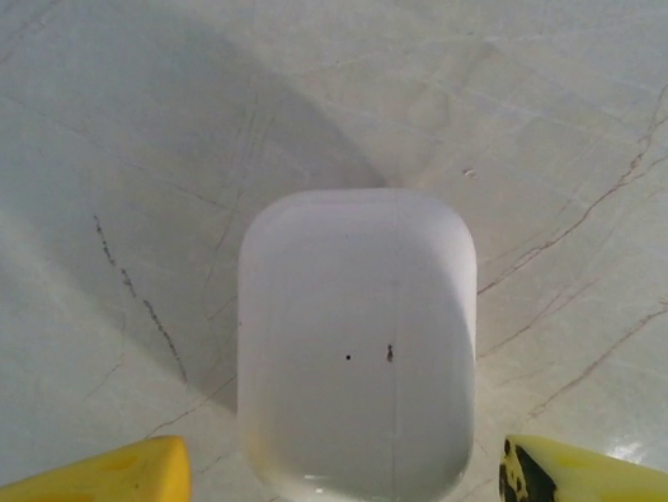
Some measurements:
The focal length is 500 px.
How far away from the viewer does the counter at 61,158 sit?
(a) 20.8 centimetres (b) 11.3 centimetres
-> (b)
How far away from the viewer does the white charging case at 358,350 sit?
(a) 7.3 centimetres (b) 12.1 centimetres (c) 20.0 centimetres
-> (a)
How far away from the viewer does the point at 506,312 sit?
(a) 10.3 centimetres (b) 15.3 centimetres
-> (a)
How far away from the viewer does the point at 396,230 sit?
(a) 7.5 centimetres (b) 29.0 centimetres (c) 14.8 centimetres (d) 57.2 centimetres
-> (a)
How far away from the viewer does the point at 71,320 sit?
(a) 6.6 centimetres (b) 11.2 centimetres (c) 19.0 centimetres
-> (b)
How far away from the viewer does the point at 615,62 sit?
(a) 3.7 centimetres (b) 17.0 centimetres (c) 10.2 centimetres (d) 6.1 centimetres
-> (c)
